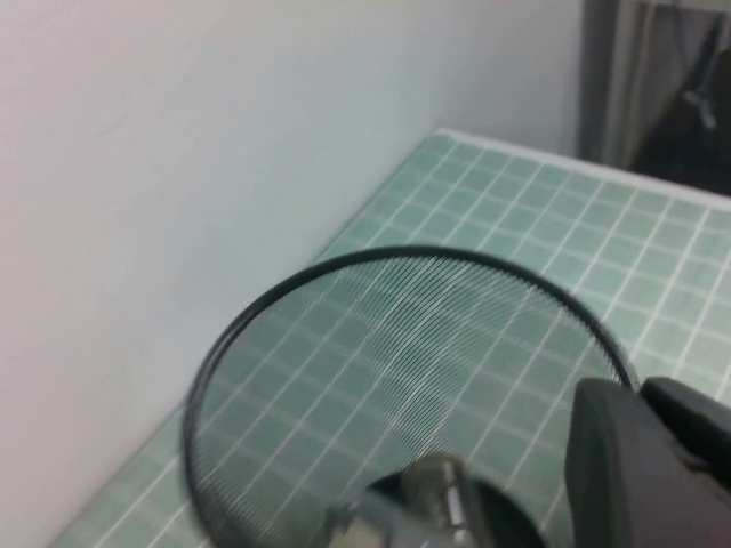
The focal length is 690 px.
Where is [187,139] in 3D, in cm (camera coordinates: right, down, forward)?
(-11.7, -9.7, 46.7)

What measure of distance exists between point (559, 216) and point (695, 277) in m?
0.14

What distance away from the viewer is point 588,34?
3.316 ft

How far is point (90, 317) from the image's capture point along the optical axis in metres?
0.46

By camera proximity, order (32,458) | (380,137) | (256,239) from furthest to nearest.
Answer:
(380,137), (256,239), (32,458)

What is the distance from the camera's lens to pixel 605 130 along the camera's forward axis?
3.810ft

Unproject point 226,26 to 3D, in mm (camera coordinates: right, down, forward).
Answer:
(-88, -168, 456)

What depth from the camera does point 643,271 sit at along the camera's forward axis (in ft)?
2.06

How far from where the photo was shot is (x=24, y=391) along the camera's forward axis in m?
0.44

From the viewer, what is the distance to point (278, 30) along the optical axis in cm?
49.6

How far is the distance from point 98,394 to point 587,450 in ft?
1.48

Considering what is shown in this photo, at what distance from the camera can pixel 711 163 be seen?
1257 mm

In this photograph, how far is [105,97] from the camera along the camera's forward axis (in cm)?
40.4

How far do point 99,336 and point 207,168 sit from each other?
0.451ft

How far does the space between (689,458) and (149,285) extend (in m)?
0.45

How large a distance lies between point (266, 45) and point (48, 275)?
0.715 feet

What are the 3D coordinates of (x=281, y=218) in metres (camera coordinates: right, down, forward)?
(-0.067, -0.055, 0.583)

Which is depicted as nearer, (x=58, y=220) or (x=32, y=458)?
(x=58, y=220)

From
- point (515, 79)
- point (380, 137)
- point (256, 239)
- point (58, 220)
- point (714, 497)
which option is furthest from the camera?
point (515, 79)

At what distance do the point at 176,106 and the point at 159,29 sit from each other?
0.166ft

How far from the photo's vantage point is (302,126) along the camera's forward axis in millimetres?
559

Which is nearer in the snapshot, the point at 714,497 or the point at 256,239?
the point at 714,497

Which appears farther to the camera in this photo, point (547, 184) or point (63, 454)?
point (547, 184)
